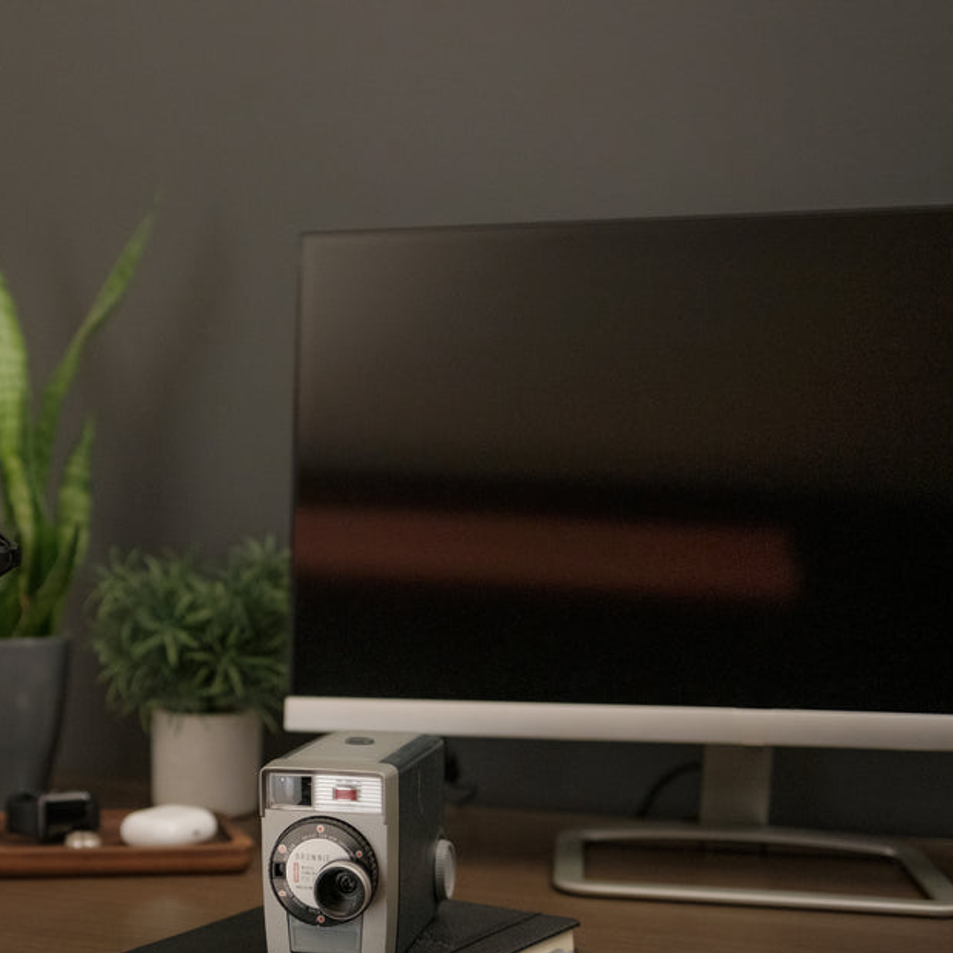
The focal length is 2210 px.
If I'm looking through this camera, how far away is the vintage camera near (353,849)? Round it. About 111 centimetres
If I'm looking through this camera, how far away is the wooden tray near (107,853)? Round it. About 138 centimetres
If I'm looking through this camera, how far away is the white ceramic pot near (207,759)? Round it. About 152 centimetres
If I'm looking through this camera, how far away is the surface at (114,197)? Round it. About 172 centimetres
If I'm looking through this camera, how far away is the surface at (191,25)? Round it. About 168 centimetres
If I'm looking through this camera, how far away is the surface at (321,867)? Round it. About 111 centimetres
